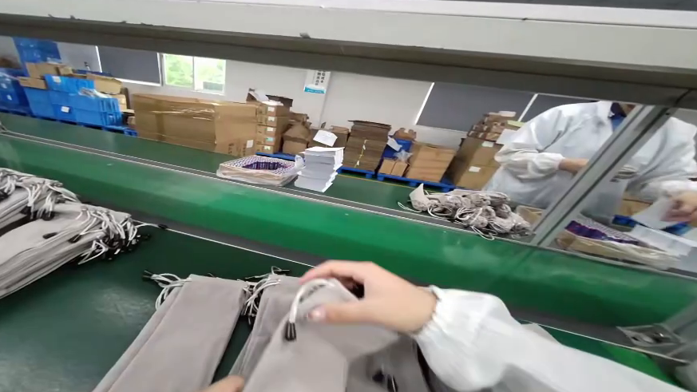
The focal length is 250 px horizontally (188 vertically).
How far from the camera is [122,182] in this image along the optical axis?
0.61m

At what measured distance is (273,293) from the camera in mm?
322

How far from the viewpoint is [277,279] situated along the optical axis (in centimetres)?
33.5

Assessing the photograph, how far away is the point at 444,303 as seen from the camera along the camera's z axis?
215 millimetres

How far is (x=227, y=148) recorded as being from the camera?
4.052ft

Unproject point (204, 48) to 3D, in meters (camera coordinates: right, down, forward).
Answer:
(-0.333, -0.458, 0.513)

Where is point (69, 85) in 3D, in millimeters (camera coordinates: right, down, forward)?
(-4754, -2509, 3358)

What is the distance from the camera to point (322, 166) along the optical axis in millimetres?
792

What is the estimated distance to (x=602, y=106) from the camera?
97.6cm

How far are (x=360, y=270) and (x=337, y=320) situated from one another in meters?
0.06

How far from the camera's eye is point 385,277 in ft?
0.77

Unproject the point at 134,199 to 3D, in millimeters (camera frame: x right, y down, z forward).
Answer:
(-551, 13, 551)

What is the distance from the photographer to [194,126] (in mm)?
1086
